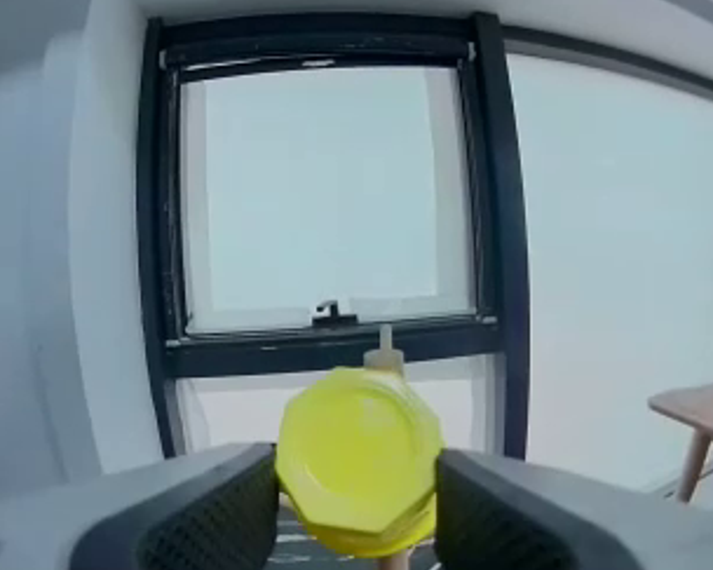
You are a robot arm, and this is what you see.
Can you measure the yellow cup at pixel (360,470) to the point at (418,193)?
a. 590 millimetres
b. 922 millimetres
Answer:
b
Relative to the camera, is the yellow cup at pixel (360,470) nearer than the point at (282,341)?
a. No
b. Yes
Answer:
b
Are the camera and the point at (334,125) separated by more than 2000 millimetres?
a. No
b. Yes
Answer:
a
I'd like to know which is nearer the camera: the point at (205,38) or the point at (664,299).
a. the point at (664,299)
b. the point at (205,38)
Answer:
b
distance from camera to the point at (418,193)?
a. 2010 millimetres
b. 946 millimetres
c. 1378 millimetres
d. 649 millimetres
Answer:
b
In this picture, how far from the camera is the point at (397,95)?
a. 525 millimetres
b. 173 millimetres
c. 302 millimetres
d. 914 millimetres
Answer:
d
